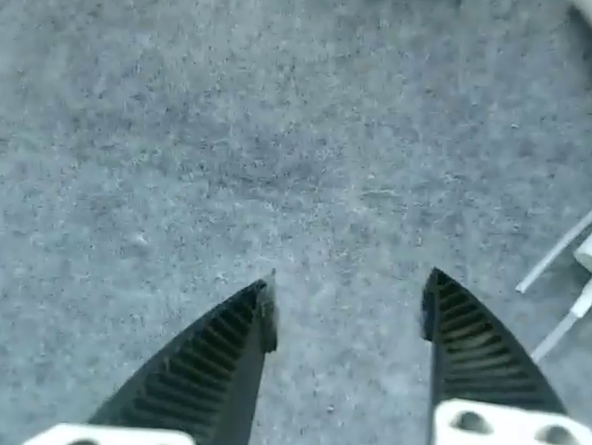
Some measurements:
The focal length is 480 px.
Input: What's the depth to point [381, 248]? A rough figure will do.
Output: 0.19m
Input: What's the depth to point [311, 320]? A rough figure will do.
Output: 0.19m
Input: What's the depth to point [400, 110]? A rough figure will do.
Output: 0.19m
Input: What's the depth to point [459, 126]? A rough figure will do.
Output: 0.18m
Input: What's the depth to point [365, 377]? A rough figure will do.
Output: 0.18m
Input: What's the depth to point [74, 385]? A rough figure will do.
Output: 0.20m
